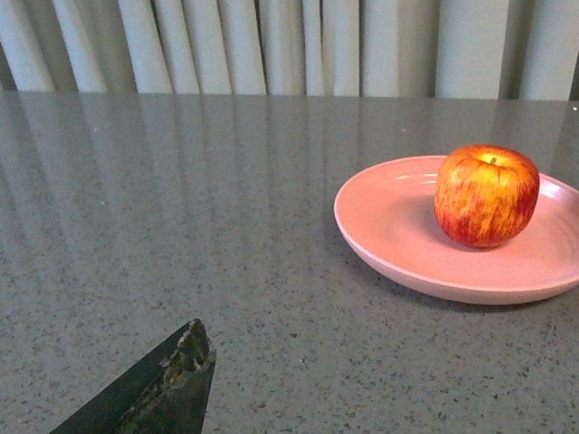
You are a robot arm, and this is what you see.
Operator: Determine whether the apple near column 486, row 191 is wider than 10 centimetres.
(A) No
(B) Yes
Robot: A
Operator: Estimate depth: the plate near column 383, row 206.
(A) 21.7 centimetres
(B) 38.3 centimetres
Robot: B
Operator: What's the camera depth reading for the apple near column 486, row 191?
(A) 29.9 centimetres
(B) 43.4 centimetres
(C) 20.7 centimetres
(D) 62.8 centimetres
Robot: A
